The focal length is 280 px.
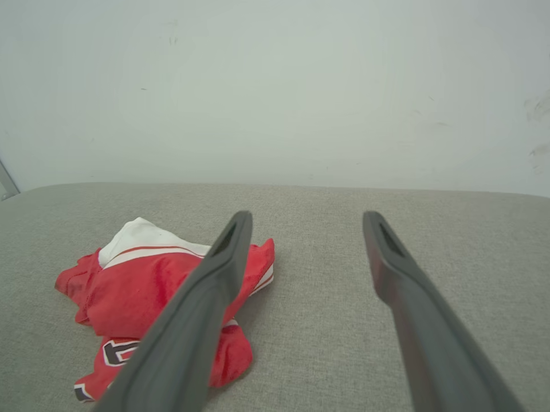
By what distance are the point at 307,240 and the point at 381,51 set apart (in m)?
0.390

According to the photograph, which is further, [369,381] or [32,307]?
[32,307]

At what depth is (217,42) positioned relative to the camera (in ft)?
1.847

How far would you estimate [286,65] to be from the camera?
1.799 ft

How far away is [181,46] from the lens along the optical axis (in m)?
0.586

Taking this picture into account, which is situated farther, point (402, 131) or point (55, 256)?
point (402, 131)

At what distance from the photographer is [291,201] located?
0.443 metres

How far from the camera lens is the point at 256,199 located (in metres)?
0.459

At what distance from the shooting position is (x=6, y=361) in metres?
0.263

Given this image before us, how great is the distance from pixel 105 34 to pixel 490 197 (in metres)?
0.815

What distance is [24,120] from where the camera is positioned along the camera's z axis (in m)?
0.798

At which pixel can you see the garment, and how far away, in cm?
(140, 280), 23.2 cm

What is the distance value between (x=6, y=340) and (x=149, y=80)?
1.789 feet

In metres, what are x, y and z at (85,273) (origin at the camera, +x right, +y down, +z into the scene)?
(-0.198, 0.070, 0.310)

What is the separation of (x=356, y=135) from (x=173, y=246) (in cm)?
44.8

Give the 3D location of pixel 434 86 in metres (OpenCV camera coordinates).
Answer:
(0.300, -0.227, 0.494)

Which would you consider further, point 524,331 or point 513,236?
point 513,236

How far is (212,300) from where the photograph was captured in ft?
0.247
